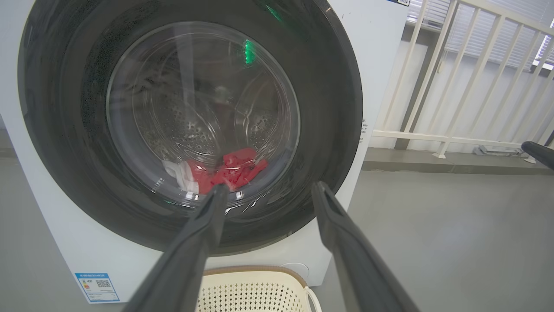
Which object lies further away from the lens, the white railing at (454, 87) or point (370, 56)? white railing at (454, 87)
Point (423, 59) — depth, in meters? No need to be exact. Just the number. 1.37
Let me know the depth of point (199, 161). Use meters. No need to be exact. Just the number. 0.46
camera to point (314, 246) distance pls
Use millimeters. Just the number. 512
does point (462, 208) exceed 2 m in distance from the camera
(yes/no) No.
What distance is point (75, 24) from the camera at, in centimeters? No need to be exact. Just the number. 23
